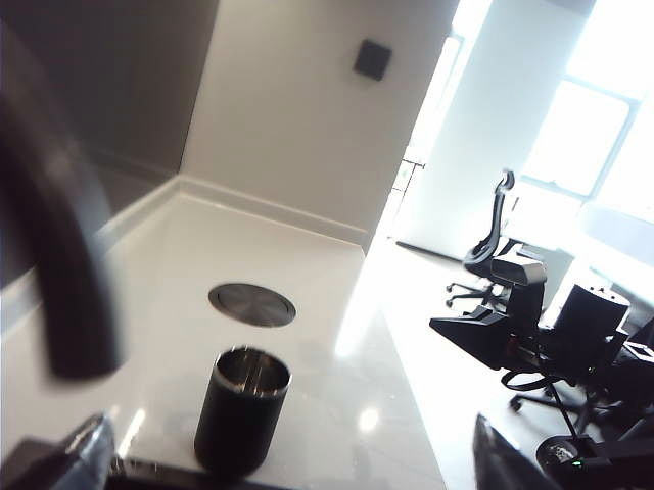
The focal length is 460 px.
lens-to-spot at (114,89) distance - 77 cm
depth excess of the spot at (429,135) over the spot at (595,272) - 92 cm
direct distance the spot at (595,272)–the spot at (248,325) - 293 cm
